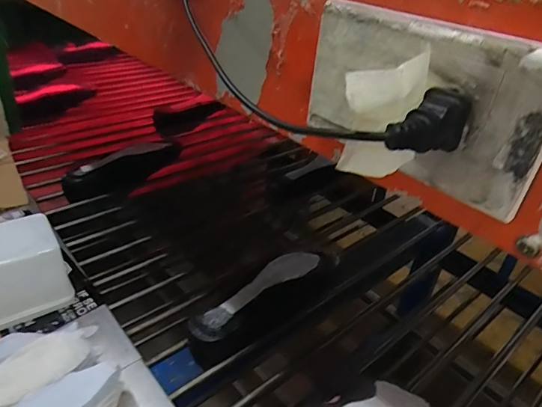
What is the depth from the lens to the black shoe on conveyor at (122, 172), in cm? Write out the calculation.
Opposite edges: (63, 192), (180, 145)
Real span across the view ≈ 29.9 cm
Span in the image = √((180 − 63)² + (192 − 145)²) = 126 px
Focal length ≈ 420 px
Depth = focal length × real span ÷ span in the image = 420 × 29.9 ÷ 126 = 99.7 cm
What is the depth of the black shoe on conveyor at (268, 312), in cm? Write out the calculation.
Opposite edges: (192, 357), (333, 256)
Real span across the view ≈ 27.4 cm
Span in the image = √((333 − 192)² + (357 − 256)²) = 173 px
Depth = focal length × real span ÷ span in the image = 420 × 27.4 ÷ 173 = 66.5 cm
